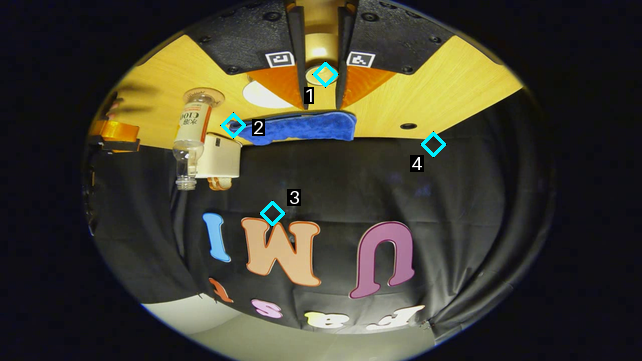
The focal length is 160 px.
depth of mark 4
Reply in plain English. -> Depth: 51.3 centimetres.
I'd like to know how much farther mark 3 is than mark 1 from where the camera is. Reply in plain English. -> 48.8 centimetres farther.
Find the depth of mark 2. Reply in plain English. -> Approximately 37.9 centimetres.
